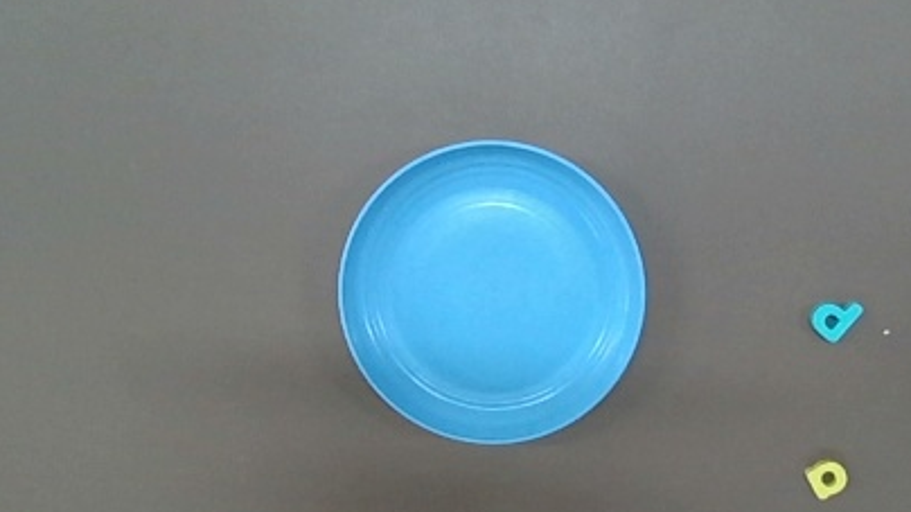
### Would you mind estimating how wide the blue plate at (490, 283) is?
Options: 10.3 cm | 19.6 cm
19.6 cm

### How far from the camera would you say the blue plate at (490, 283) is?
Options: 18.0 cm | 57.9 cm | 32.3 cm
57.9 cm

